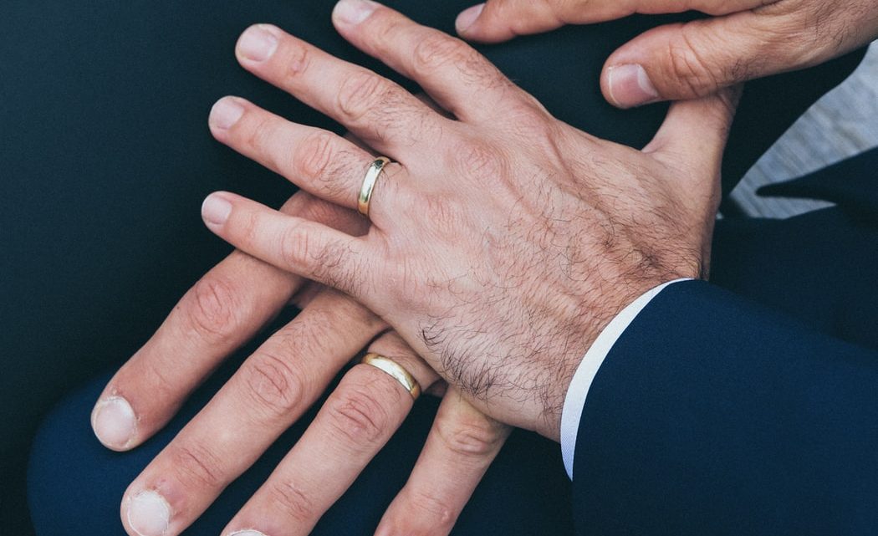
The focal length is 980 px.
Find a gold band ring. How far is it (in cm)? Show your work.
Pixel: (394, 373)
Edges: (367, 353), (420, 391)
Apparent size = √((420 - 367)² + (391 - 353)²) = 65 px
Physical size ≈ 2.1 cm
Depth = focal length · physical size / apparent size = 980 · 2.1 / 65 = 31.7 cm
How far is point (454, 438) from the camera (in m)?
0.307
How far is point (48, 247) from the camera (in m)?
0.286
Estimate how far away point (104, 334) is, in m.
0.304
